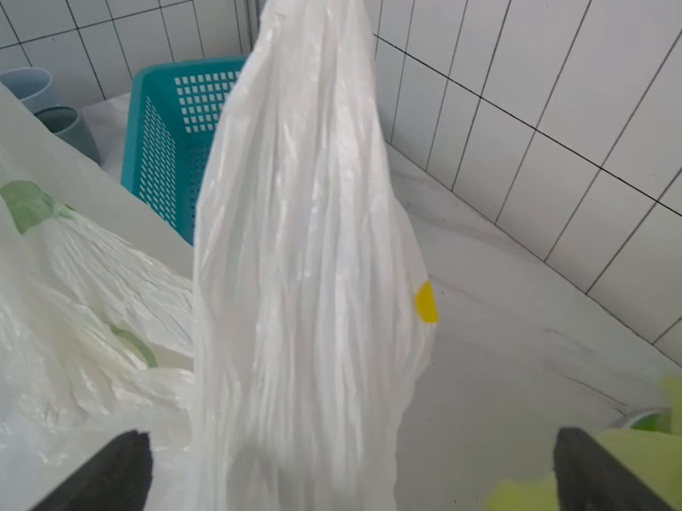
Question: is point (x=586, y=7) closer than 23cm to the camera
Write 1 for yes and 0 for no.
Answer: 0

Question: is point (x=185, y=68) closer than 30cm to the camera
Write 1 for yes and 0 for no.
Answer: 0

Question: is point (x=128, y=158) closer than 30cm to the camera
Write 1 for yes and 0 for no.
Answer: 0

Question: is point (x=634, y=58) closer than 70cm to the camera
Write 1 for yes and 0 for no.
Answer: 1

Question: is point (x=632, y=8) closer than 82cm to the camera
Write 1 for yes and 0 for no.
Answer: 1

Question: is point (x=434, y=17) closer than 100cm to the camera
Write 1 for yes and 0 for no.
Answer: 1

